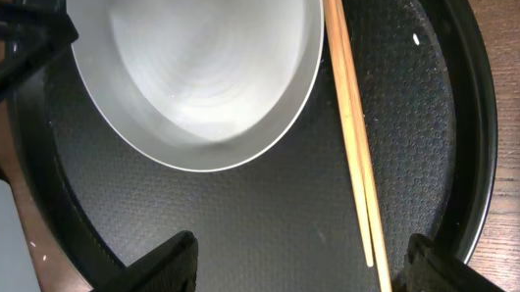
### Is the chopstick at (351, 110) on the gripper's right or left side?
The chopstick at (351, 110) is positioned to the gripper's right.

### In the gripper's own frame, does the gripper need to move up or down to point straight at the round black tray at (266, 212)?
For pointing at the round black tray at (266, 212), the required vertical shift in the gripper frame is down.

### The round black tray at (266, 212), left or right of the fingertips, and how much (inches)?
The left/right displacement of the round black tray at (266, 212) relative to the tool tip is 1.0 inches left.

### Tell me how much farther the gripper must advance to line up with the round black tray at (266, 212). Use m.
Projected onto the approach axis, the distance from the fingertips to the round black tray at (266, 212) comes to 0.111 meters.

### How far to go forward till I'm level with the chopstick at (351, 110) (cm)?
In the pointing direction, the distance still to close between the jaws and the chopstick at (351, 110) is 10.1 centimeters.

